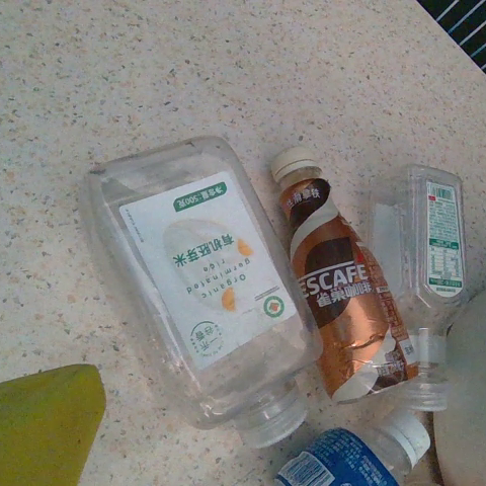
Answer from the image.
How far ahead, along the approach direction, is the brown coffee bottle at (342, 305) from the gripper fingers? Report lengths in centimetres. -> 11.7 centimetres
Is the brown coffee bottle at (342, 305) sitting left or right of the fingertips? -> right
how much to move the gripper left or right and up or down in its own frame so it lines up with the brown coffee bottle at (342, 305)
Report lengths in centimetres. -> 2.6 centimetres to the right, 6.1 centimetres down
